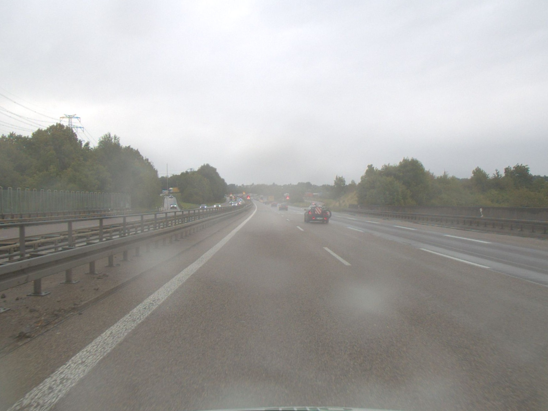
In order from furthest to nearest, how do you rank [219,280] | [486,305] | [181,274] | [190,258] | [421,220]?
[421,220]
[190,258]
[181,274]
[219,280]
[486,305]

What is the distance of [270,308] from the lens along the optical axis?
330 inches

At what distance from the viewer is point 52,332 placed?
6.71 m

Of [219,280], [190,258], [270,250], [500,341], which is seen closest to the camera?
[500,341]

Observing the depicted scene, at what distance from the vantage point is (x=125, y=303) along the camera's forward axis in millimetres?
8744

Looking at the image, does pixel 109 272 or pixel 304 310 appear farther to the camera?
pixel 109 272

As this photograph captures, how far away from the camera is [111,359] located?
5.56 meters

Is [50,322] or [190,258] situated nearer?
[50,322]

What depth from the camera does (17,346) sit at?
598cm

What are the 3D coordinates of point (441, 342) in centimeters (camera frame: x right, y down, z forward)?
(196, 153, 648)

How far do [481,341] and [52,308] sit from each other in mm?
5751

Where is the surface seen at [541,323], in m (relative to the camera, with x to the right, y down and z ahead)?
(3.68, 1.54, 7.59)

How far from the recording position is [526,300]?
9.48 meters

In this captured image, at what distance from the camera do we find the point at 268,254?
1794cm

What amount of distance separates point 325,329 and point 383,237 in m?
21.4

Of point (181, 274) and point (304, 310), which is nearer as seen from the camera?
point (304, 310)

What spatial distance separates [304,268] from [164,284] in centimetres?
423

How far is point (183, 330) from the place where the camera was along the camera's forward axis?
6975 mm

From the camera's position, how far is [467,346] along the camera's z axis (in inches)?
246

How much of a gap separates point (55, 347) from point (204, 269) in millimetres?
7560

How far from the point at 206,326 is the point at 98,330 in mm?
1344

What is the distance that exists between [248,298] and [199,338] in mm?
2963

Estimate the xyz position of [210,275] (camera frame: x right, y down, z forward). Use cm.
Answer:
(-140, 147, 1221)
